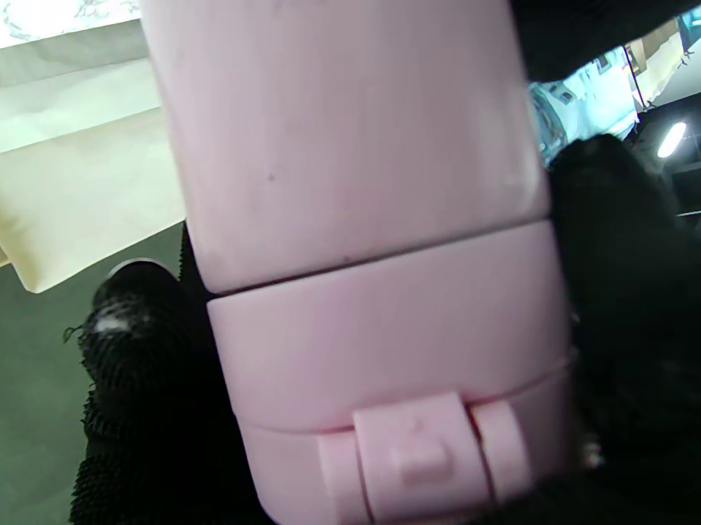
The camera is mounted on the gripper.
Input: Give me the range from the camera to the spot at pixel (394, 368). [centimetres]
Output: Roughly 6.2 centimetres.
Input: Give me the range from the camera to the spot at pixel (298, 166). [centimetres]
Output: Roughly 6.1 centimetres.
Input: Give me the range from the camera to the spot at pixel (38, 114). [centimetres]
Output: Roughly 40.7 centimetres.
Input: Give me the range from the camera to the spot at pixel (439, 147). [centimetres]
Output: Roughly 6.1 centimetres.
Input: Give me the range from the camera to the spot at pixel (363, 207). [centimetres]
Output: Roughly 6.1 centimetres.
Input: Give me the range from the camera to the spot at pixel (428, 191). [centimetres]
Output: Roughly 6.1 centimetres.
